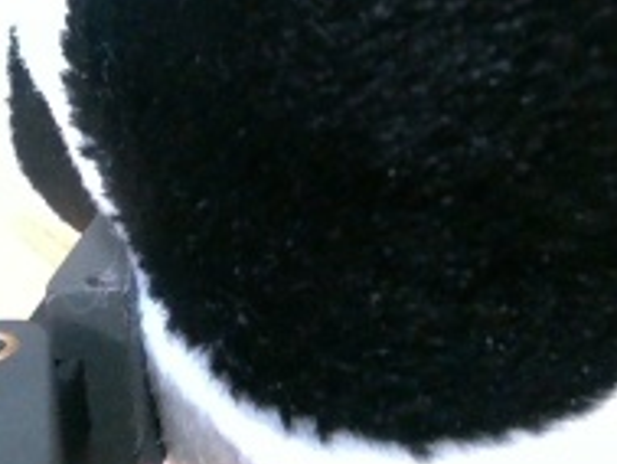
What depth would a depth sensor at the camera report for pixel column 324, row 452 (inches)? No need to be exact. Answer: Roughly 3in.
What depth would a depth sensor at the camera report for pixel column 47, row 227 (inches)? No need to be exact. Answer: Roughly 10in.
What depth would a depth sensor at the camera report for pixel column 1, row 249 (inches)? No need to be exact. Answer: Roughly 10in.
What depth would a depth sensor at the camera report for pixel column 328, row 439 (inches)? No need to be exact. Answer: Roughly 3in.
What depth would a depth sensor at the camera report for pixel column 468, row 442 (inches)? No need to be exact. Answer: Roughly 3in.
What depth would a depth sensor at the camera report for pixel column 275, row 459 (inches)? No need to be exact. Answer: Roughly 3in.
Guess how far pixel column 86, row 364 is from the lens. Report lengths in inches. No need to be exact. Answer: The depth is 3in.
